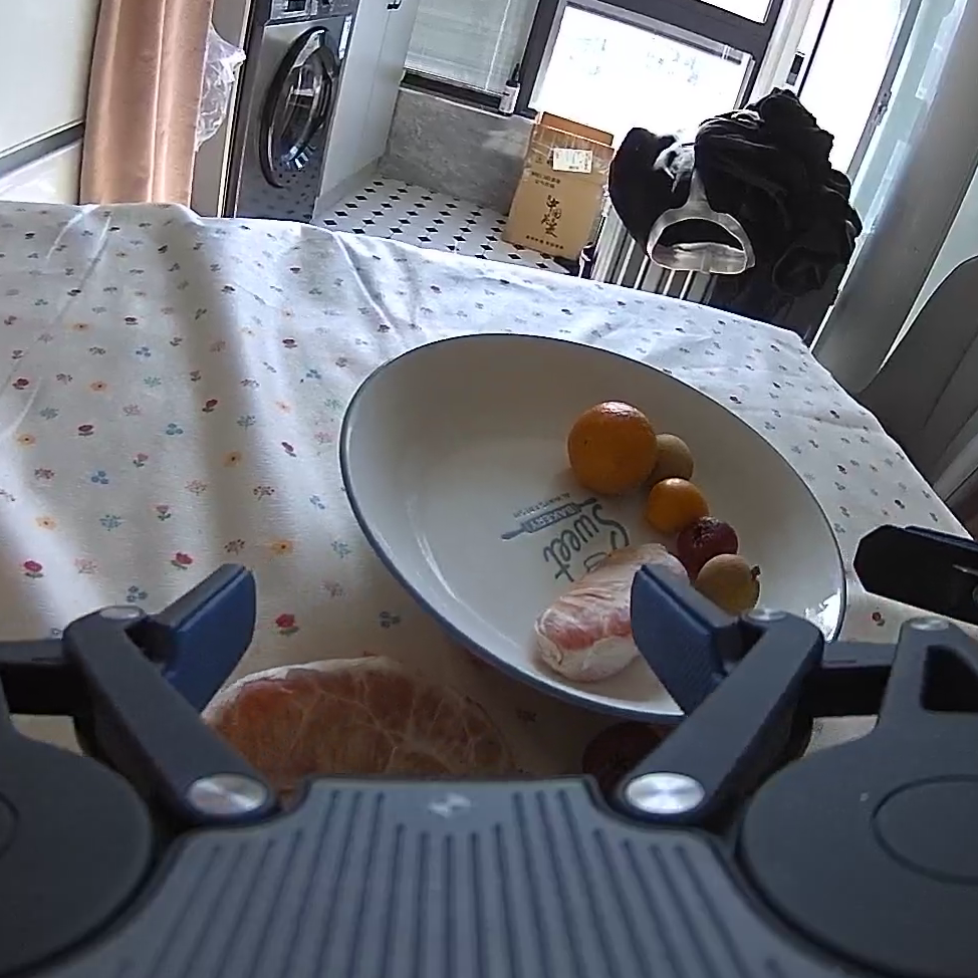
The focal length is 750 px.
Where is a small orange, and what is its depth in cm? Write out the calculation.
Position in the image: (613, 438)
Opposite edges: (612, 402), (612, 494)
Size in the image = 494 - 402 = 92 px
Actual size: about 3.9 cm
Depth = focal length * actual size / size in the image = 750 * 3.9 / 92 = 31.8 cm
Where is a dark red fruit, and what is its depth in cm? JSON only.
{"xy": [707, 537], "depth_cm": 28.4}
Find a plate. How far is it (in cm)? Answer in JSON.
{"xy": [467, 501], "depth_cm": 29.6}
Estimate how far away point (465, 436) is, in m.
0.319
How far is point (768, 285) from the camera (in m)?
1.145
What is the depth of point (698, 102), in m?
2.563
